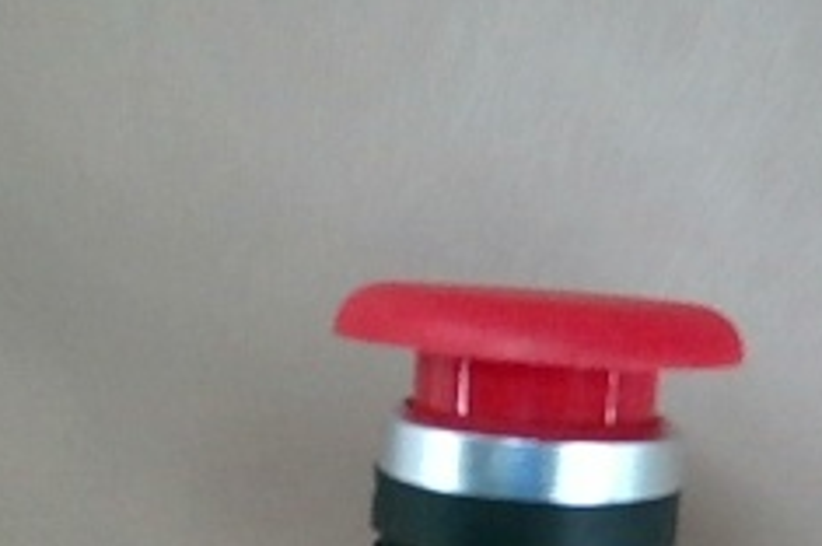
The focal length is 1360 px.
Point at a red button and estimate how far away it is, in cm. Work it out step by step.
Position in the image: (515, 362)
Edge pixels: (534, 436), (543, 293)
Apparent span = sqrt((543 - 534)^2 + (436 - 293)^2) = 143 px
Actual span: about 1.3 cm
Depth = focal length * actual span / apparent span = 1360 * 1.3 / 143 = 12.4 cm
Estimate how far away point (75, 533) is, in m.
0.294
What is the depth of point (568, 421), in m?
0.123
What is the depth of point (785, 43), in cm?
27.7
